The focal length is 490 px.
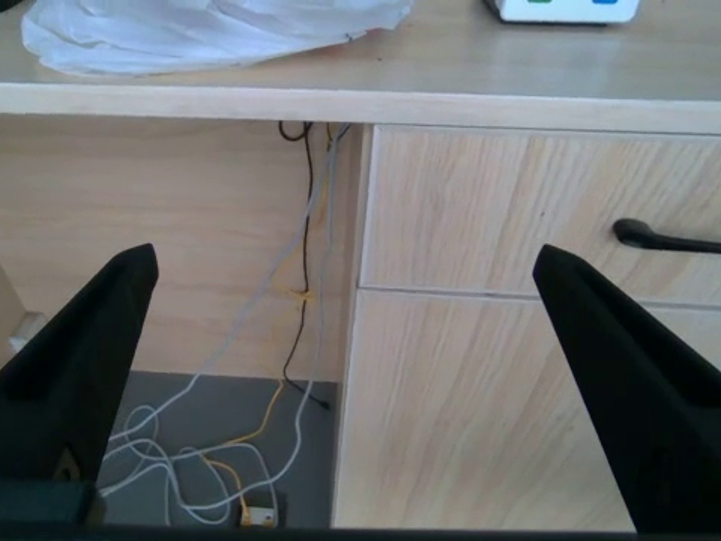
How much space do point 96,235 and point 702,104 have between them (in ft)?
3.368

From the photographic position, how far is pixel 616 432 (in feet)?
0.333

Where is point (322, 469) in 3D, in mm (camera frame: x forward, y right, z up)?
(1136, -90, -461)

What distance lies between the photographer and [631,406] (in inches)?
3.79

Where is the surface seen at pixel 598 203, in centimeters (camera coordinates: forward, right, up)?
(34.6, 15.6, 4.4)

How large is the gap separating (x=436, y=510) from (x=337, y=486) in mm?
136

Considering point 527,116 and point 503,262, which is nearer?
point 527,116

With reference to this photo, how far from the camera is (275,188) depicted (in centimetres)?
92.1

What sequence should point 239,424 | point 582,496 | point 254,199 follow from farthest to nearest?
1. point 239,424
2. point 254,199
3. point 582,496

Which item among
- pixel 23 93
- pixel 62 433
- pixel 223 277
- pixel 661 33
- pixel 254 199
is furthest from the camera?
pixel 223 277

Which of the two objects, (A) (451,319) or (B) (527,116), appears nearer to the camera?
(B) (527,116)

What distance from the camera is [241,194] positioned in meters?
0.932

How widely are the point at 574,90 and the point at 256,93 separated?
18.6 centimetres

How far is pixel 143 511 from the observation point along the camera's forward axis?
3.446 ft

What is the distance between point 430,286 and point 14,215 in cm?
97.4

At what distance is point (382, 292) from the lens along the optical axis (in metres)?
0.399

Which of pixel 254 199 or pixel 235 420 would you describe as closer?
pixel 254 199

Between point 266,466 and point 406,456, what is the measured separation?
67.3 cm

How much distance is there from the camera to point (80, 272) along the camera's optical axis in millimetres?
1071

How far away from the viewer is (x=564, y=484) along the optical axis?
1.945ft

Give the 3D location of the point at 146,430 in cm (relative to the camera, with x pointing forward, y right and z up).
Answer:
(117.4, -52.8, -39.6)

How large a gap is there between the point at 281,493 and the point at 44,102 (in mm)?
1002

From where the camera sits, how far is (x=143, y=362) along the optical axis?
1.265m
